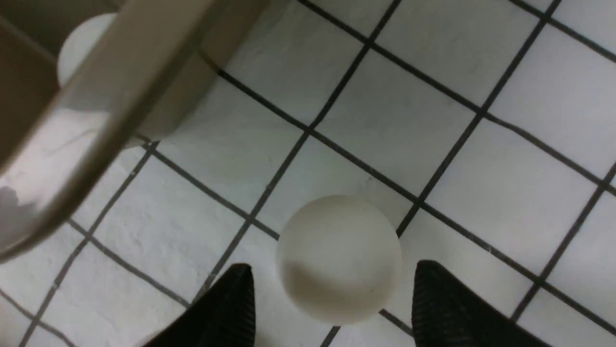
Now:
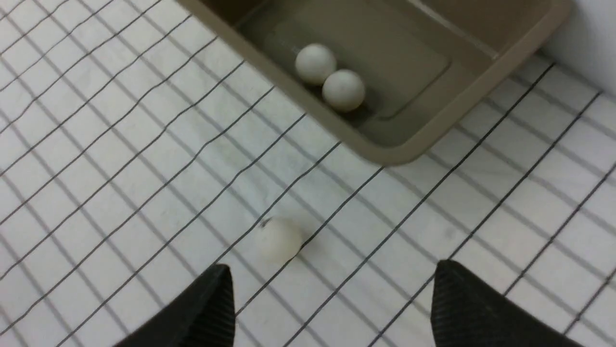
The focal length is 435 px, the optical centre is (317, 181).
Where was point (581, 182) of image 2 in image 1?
out of view
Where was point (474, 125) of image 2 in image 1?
out of view
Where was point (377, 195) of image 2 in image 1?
[137, 235]
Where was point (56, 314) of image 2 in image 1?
out of view
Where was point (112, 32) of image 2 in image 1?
out of view
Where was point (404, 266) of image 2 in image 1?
out of view
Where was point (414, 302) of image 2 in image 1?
out of view
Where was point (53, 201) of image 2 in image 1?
out of view
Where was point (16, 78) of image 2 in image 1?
out of view
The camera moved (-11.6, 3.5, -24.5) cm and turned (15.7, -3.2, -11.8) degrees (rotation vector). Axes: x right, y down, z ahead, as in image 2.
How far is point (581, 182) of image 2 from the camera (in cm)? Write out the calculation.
In image 1: out of view, so can't triangulate
Depth ≈ 37.3 cm
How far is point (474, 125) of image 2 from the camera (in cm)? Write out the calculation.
In image 1: out of view, so can't triangulate
Depth ≈ 40.7 cm
